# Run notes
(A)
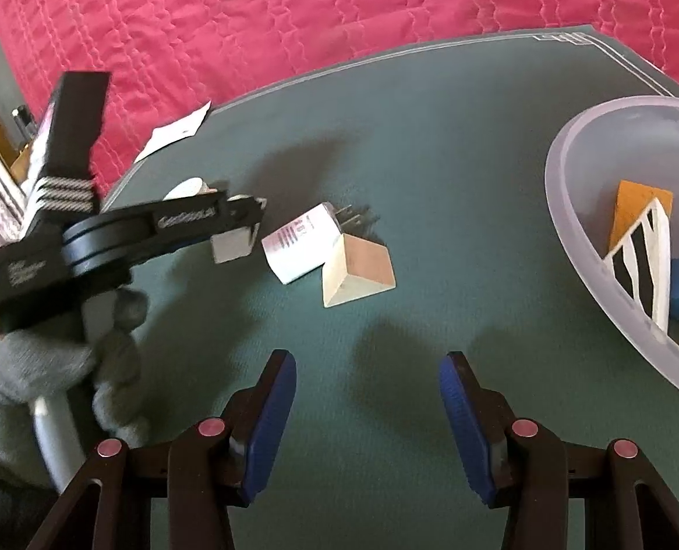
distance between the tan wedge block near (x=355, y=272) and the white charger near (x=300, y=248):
37 mm.
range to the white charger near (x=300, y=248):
194 mm.
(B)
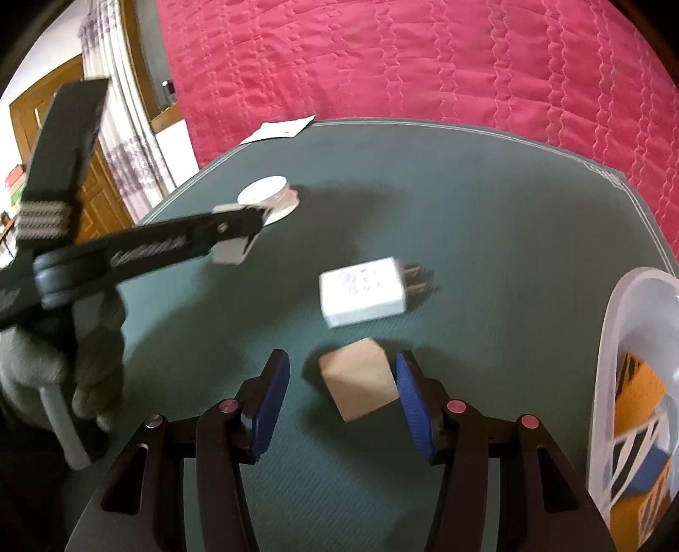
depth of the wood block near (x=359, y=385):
119 mm.
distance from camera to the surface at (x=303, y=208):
241 mm.
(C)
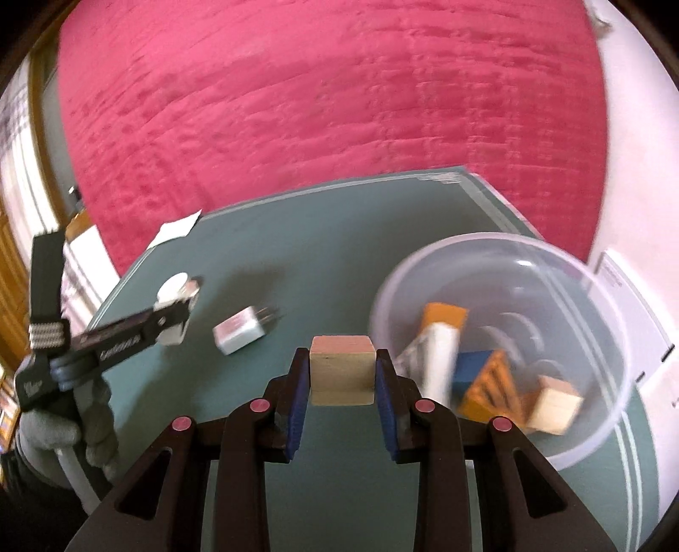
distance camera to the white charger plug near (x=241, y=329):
227 mm.
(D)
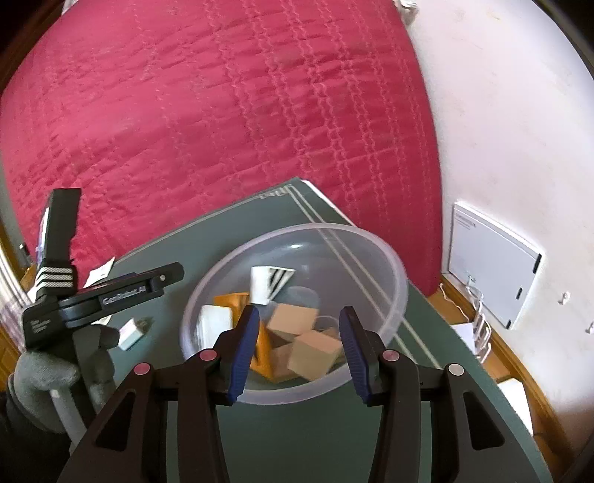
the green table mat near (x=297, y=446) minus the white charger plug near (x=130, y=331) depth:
-122 mm.
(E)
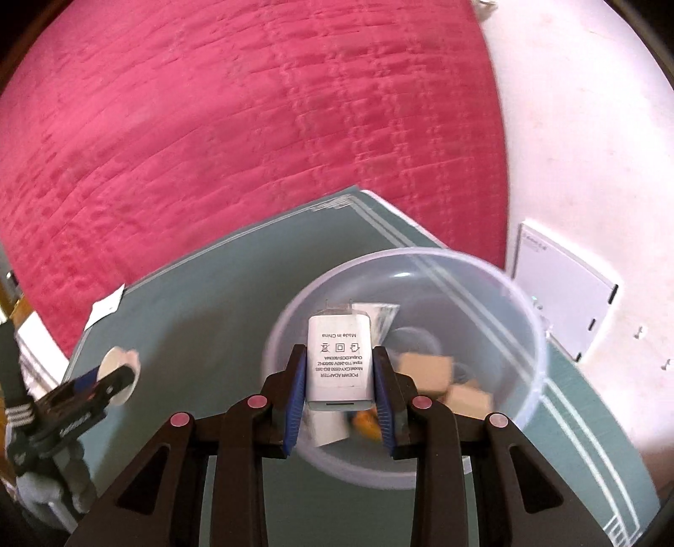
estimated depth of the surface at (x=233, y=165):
475 mm.
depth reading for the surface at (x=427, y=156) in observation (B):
278 mm.
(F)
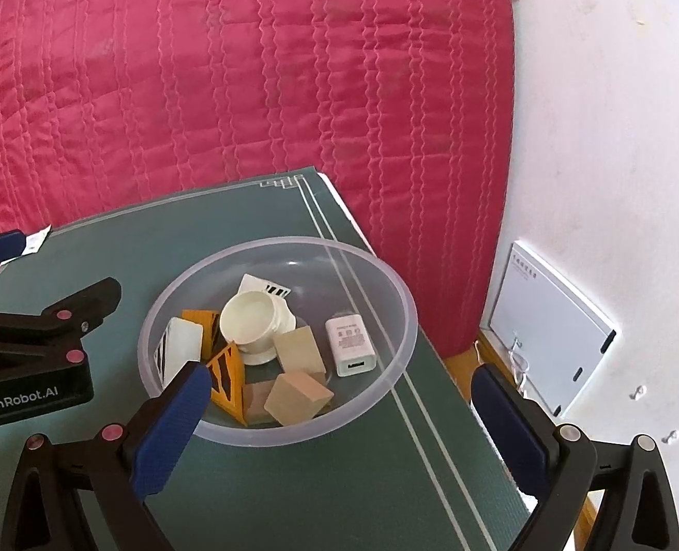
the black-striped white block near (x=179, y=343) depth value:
214 mm.
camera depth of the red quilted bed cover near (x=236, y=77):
493 mm.
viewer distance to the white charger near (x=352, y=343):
231 mm.
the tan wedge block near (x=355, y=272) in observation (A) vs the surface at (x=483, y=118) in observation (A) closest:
The tan wedge block near (x=355, y=272) in observation (A).
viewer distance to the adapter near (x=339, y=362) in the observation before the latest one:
110 mm.
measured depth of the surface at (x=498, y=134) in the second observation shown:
316 mm.
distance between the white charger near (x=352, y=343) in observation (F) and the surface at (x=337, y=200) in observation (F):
320 mm.
